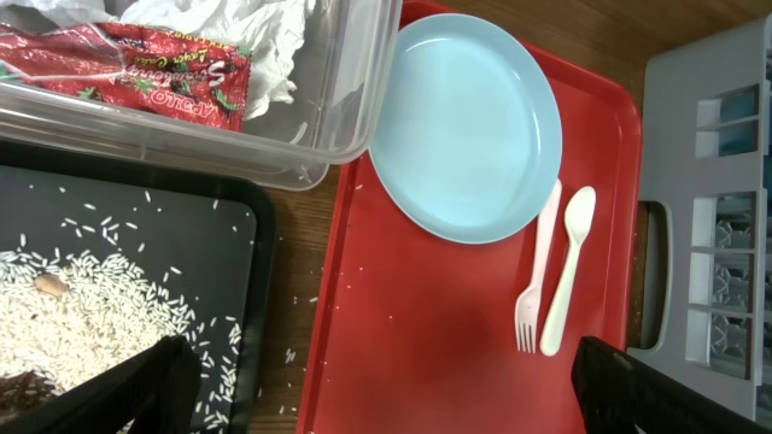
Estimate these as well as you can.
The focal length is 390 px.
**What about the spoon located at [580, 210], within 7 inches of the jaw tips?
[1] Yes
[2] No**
[2]

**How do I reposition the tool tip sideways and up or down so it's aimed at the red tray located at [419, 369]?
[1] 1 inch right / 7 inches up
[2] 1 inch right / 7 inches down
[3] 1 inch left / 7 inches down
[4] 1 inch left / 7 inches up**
[2]

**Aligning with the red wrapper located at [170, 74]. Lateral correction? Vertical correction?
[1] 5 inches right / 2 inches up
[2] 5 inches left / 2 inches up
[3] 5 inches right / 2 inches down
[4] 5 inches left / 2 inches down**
[2]

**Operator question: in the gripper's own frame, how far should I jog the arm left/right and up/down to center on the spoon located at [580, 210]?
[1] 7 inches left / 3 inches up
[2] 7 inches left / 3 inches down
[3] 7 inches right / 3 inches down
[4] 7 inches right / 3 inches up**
[3]

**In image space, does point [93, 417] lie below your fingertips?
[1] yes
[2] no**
[1]

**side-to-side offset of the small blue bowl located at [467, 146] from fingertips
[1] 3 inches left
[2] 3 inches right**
[2]

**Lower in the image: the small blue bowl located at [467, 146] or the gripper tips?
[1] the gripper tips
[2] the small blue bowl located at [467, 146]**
[1]

